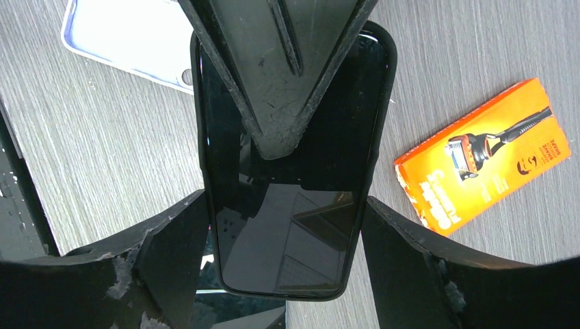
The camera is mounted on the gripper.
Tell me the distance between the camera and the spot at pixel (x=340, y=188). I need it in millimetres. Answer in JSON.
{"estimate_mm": 133}
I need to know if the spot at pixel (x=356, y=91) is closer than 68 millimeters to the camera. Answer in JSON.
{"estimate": false}
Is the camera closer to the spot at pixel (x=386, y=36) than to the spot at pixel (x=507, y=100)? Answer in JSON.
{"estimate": true}
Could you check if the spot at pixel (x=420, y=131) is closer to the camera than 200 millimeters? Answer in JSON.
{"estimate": false}
